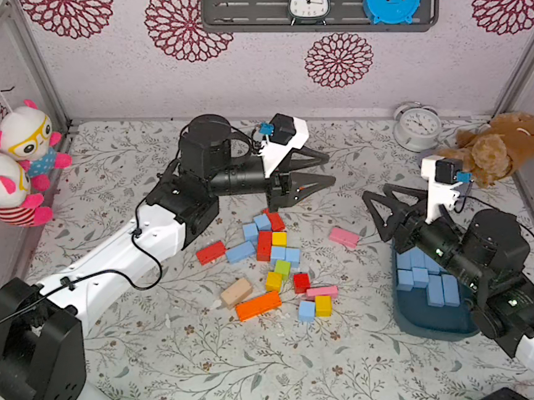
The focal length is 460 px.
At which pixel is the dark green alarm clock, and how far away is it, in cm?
(309, 0), 92.0 cm
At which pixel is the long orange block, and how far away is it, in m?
(254, 307), 0.907 m
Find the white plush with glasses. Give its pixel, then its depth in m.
(26, 133), 0.954 m
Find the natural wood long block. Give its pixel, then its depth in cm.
(237, 293), 90.6 cm
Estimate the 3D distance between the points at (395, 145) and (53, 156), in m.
0.839
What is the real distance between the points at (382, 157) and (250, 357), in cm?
59.0
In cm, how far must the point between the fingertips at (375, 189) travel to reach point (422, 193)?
7.1
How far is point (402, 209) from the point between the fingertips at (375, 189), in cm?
9.2
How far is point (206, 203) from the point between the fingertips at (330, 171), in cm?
20.1
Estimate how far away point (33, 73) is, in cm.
111.7
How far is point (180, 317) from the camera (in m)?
0.900
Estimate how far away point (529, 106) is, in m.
1.169
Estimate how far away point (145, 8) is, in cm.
103.2
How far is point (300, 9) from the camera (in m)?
0.922
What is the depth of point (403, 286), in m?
0.919
